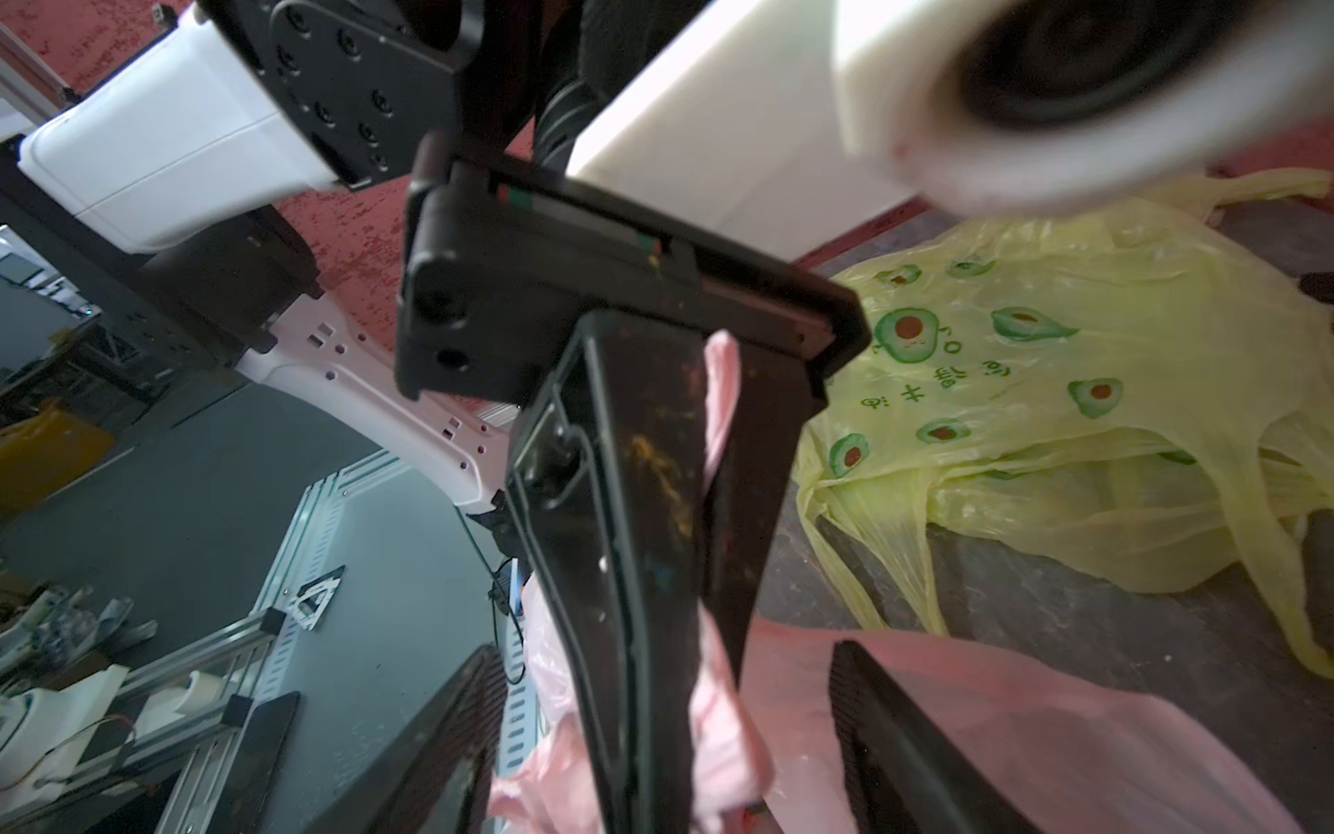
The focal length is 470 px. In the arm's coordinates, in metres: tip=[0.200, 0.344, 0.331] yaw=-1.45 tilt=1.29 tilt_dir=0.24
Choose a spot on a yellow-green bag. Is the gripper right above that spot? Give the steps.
Yellow-green bag: at (1084, 377)
Spot straight below the gripper: (662, 675)
Error right in the image ≈ 0.254 m
Error up in the image ≈ 0.250 m
Image right, in the arm's axes = (cos(yaw), sin(yaw)) = (cos(-1.45), sin(-1.45)) = (0.121, -0.993)
Image up, in the arm's axes = (-sin(yaw), cos(yaw)) = (0.993, 0.121)
Move = error right × image right + error up × image up = 0.254 × (0.121, -0.993) + 0.250 × (0.993, 0.121) = (0.279, -0.222) m
Goal = tip + move = (0.200, 0.344) + (0.279, -0.222) = (0.479, 0.122) m
Length of the move = √(0.279² + (-0.222)²) = 0.357 m
Lined up (within 0.02 m)? 0.357 ≥ 0.02, so no
